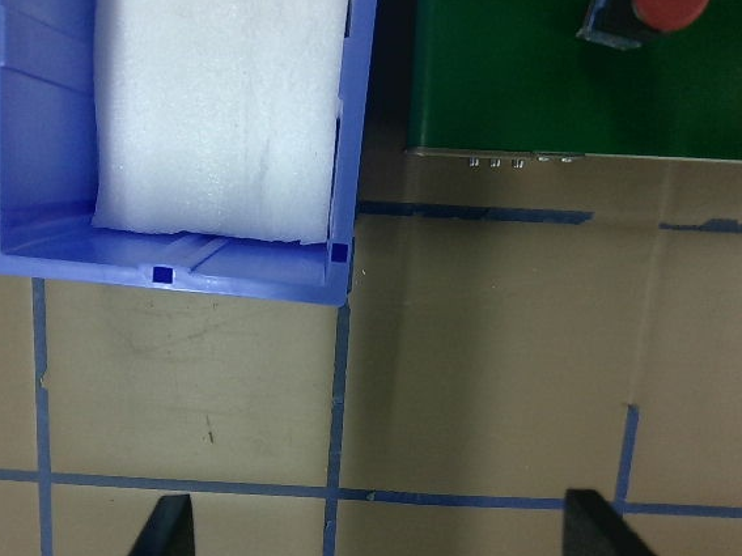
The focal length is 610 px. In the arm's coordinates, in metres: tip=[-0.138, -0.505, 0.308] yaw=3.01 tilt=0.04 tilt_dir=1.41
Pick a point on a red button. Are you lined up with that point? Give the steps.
Red button: at (668, 0)
Spot straight below the gripper: (345, 302)
Offset right in the image ≈ 0.160 m
Offset up in the image ≈ 0.175 m
Image right, in the arm's axes = (cos(yaw), sin(yaw)) = (cos(3.01), sin(3.01)) = (-0.991, 0.131)
Image up, in the arm's axes = (-sin(yaw), cos(yaw)) = (-0.131, -0.991)
Move = offset right · image right + offset up · image up = 0.160 · (-0.991, 0.131) + 0.175 · (-0.131, -0.991) = (-0.181, -0.152) m
New position = tip + move = (-0.138, -0.505) + (-0.181, -0.152) = (-0.319, -0.657) m
Distance to move = √((-0.181)² + (-0.152)²) = 0.236 m
Lined up (within 0.02 m)? 0.236 ≥ 0.02, so no
